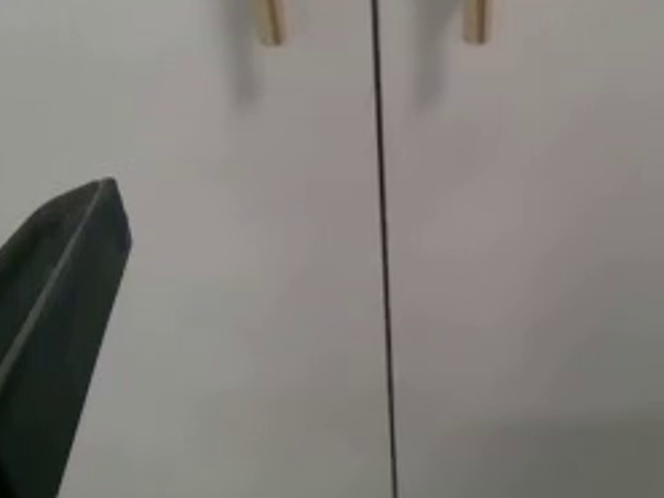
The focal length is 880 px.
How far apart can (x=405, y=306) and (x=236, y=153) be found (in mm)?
133

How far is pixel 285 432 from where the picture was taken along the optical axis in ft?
1.845

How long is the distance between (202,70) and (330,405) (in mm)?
249

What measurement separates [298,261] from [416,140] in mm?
96

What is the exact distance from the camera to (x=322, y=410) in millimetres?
544

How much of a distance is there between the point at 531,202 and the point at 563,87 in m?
0.067

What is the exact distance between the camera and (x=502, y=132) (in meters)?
0.384

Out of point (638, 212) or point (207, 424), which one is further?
point (207, 424)

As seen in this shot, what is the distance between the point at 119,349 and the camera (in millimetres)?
500

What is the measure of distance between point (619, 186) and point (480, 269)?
84mm

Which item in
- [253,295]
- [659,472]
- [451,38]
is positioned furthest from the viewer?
[659,472]

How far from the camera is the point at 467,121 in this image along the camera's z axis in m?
0.379

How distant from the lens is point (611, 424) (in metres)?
0.552

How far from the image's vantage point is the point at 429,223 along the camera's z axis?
1.394ft

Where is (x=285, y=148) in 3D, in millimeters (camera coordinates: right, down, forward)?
(-21, -45, 393)

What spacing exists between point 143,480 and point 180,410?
90 mm

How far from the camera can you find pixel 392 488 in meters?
0.616

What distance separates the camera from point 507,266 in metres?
0.446

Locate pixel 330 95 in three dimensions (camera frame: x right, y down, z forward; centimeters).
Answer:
(0.0, -6.6, 37.2)

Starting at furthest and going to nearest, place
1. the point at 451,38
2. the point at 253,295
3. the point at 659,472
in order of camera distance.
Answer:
the point at 659,472
the point at 253,295
the point at 451,38

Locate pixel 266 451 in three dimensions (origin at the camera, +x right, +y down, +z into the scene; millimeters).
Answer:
(-43, 132, 579)

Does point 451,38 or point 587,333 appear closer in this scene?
point 451,38
